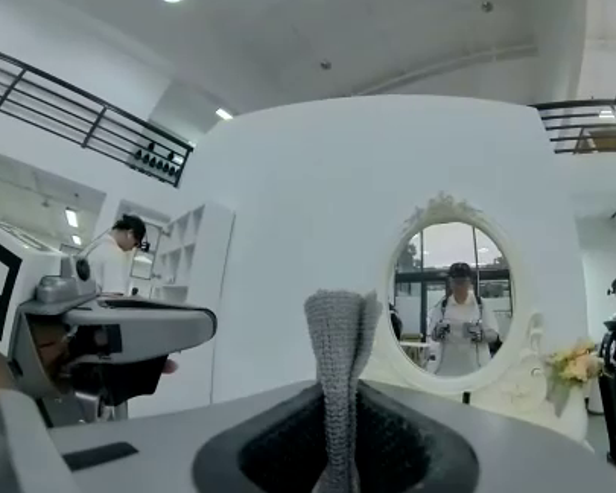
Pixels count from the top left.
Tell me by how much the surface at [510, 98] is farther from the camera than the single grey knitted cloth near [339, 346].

I'd say 283.0 centimeters.

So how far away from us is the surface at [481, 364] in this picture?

58.2 centimeters or so.

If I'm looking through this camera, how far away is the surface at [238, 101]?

That's 432.5 centimeters.

